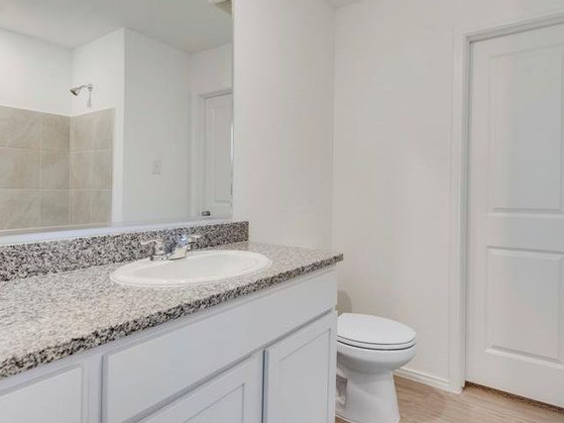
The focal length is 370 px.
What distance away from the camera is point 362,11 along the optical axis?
7.33ft

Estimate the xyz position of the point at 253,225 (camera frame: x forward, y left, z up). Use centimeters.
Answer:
(184, 13, -6)

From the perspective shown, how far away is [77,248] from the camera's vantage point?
1.21 metres

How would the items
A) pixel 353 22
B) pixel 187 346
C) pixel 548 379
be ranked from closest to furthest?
pixel 187 346
pixel 548 379
pixel 353 22

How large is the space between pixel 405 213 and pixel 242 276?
4.45ft

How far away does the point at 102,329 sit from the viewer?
0.71m

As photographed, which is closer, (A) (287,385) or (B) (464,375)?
(A) (287,385)

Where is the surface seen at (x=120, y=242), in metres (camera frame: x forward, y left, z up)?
(1.31, 0.53, -0.10)

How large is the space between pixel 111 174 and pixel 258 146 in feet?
2.33

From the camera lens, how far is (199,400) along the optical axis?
3.00ft

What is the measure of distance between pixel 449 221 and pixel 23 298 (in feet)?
6.00

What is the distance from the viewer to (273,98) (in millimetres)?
1917

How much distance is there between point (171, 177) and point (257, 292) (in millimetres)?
761

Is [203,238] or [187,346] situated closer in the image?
[187,346]

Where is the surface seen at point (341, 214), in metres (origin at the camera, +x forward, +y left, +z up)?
(2.40, -0.41, -0.01)

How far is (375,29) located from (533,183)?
4.29ft

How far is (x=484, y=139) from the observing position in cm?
188

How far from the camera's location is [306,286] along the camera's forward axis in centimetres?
124

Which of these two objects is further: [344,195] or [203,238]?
[344,195]

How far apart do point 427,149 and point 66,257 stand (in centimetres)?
176

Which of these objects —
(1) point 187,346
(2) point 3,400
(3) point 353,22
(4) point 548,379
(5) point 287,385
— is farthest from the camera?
(3) point 353,22

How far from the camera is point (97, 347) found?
72 cm

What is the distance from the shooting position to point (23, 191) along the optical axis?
1.18 meters
